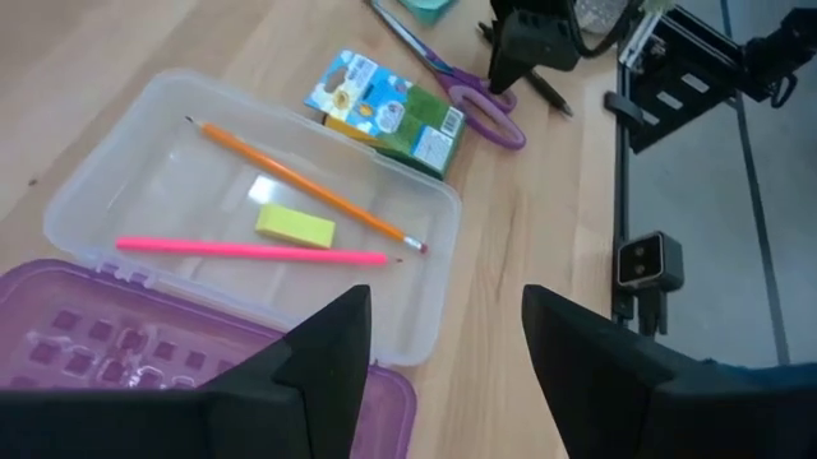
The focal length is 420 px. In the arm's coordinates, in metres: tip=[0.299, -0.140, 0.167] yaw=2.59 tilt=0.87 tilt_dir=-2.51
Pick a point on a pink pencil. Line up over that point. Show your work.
Pink pencil: pixel (249, 250)
Going straight down, the gripper lands at: (315, 374)
Offset right in the image ≈ -0.048 m
Offset up in the image ≈ 0.071 m
Image right, in the arm's axes = (cos(yaw), sin(yaw)) = (cos(2.59), sin(2.59)) = (-0.852, 0.524)
Image up, in the arm's axes = (-sin(yaw), cos(yaw)) = (-0.524, -0.852)
Move = offset right × image right + offset up × image up = -0.048 × (-0.852, 0.524) + 0.071 × (-0.524, -0.852) = (0.004, -0.086) m
New position = tip + move = (0.299, -0.140) + (0.004, -0.086) = (0.303, -0.226) m
Distance to move = √(0.004² + (-0.086)²) = 0.086 m
Lined up before the move (within 0.02 m)? 0.086 ≥ 0.02, so no
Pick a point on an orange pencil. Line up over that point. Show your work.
Orange pencil: pixel (322, 194)
Going straight down, the gripper lands at: (315, 374)
Offset right in the image ≈ -0.007 m
Offset up in the image ≈ 0.120 m
Image right, in the arm's axes = (cos(yaw), sin(yaw)) = (cos(2.59), sin(2.59)) = (-0.852, 0.524)
Image up, in the arm's axes = (-sin(yaw), cos(yaw)) = (-0.524, -0.852)
Move = offset right × image right + offset up × image up = -0.007 × (-0.852, 0.524) + 0.120 × (-0.524, -0.852) = (-0.057, -0.106) m
New position = tip + move = (0.299, -0.140) + (-0.057, -0.106) = (0.242, -0.246) m
Distance to move = √((-0.057)² + (-0.106)²) = 0.120 m
Lined up before the move (within 0.02 m)? 0.120 ≥ 0.02, so no
